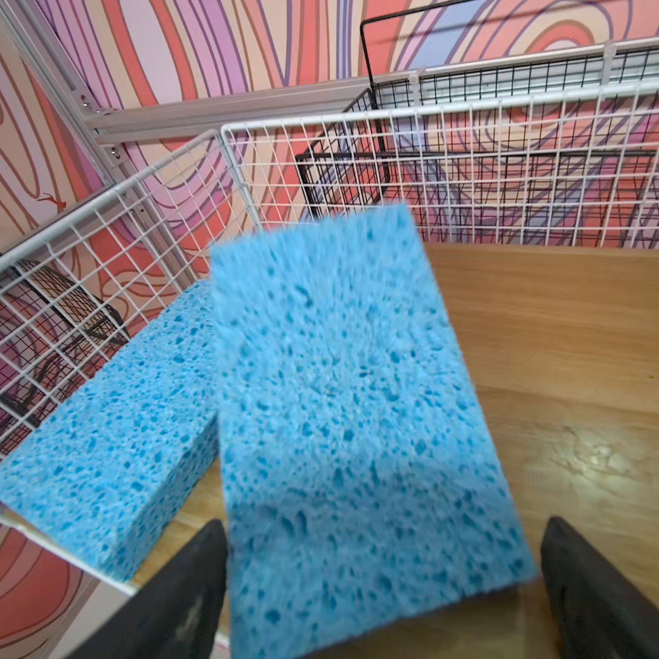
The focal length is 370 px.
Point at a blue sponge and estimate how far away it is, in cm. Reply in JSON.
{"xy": [375, 525], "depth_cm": 9.2}
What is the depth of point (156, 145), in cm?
52.3
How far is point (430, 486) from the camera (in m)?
0.10
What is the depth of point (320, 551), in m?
0.09
